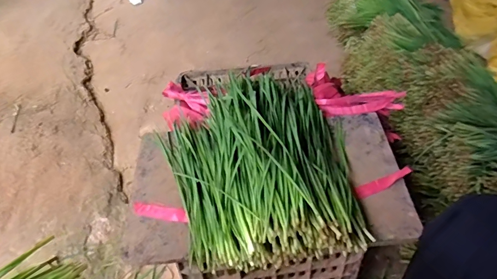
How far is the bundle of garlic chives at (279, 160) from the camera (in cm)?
62.4
